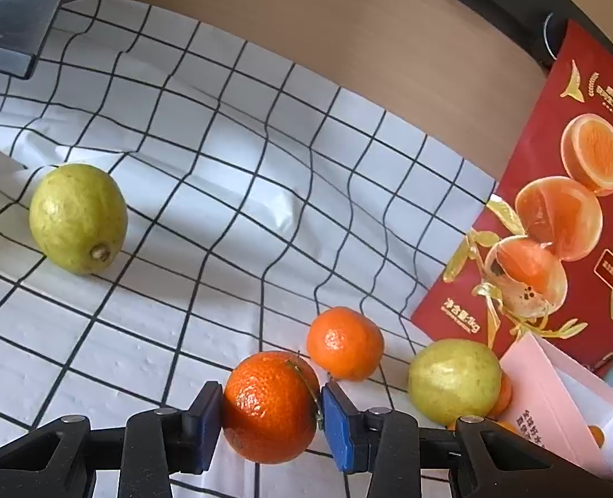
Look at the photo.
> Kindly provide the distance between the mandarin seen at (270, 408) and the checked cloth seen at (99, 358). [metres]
0.095
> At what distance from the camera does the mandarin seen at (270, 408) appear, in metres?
0.132
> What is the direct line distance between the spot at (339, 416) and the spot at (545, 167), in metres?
0.315
